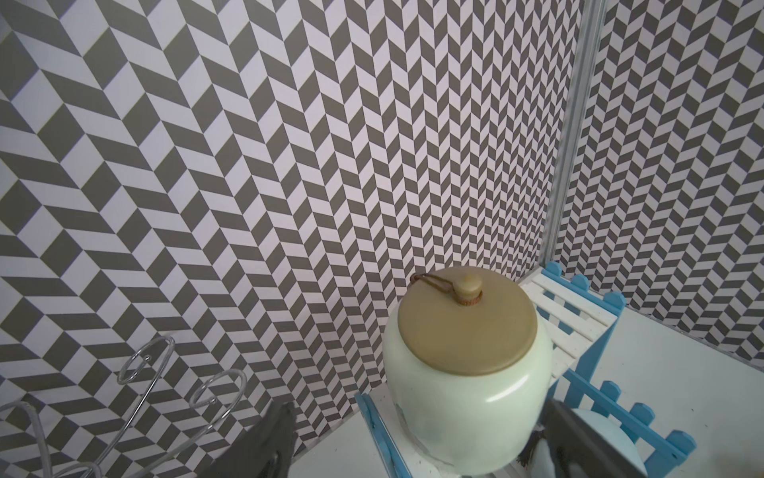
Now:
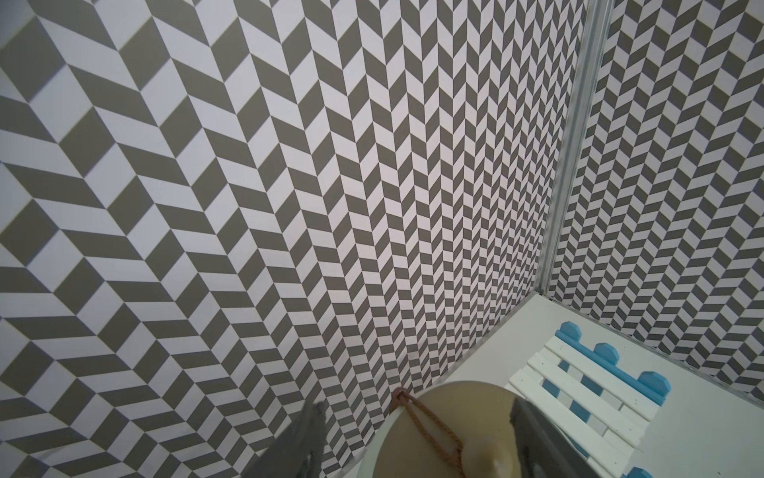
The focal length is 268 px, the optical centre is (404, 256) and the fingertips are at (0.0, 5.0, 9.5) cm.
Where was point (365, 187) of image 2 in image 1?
[357, 163]
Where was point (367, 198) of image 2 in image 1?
[359, 172]
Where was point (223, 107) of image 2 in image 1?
[239, 94]
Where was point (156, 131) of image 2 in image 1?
[188, 111]
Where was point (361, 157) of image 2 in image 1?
[352, 136]
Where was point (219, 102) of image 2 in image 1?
[235, 88]
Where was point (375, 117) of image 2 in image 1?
[364, 101]
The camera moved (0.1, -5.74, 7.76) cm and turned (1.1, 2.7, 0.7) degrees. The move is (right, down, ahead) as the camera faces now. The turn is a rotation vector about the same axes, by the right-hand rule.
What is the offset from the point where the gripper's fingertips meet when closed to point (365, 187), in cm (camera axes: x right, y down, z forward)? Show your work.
In image 1: (357, 163)
Lens distortion: small, but non-square pixels can throw off triangulation
Estimated depth ≈ 29.4 cm
Right of the camera ≈ -4.3 cm
Down from the camera ≈ -7.2 cm
Offset = (right, down, depth) − fingertips = (-4.3, -7.2, 29.4) − (0.0, 5.0, 9.5) = (-4.3, -12.2, 19.9) cm
Between the fingers? no
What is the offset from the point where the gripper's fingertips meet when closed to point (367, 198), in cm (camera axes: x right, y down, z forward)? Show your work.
In image 1: (359, 172)
Lens distortion: small, but non-square pixels can throw off triangulation
Estimated depth ≈ 30.2 cm
Right of the camera ≈ -4.2 cm
Down from the camera ≈ -6.2 cm
Offset = (right, down, depth) − fingertips = (-4.2, -6.2, 30.2) − (0.0, 5.0, 9.5) = (-4.2, -11.2, 20.7) cm
Between the fingers? no
